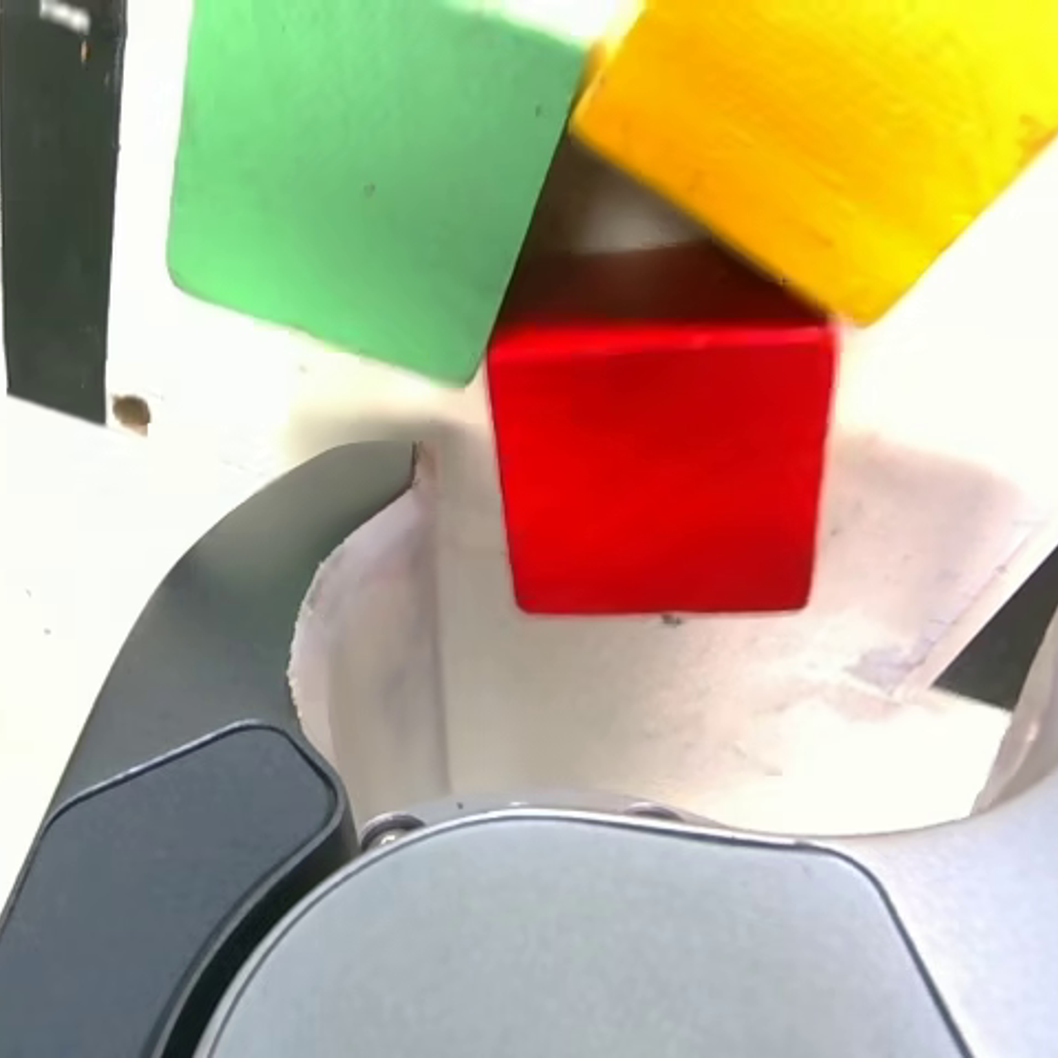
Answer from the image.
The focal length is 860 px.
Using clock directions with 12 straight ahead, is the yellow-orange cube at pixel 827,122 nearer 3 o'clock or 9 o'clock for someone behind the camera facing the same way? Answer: 3 o'clock
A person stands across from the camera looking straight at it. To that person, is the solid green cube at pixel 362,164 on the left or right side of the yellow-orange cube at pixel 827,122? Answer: right
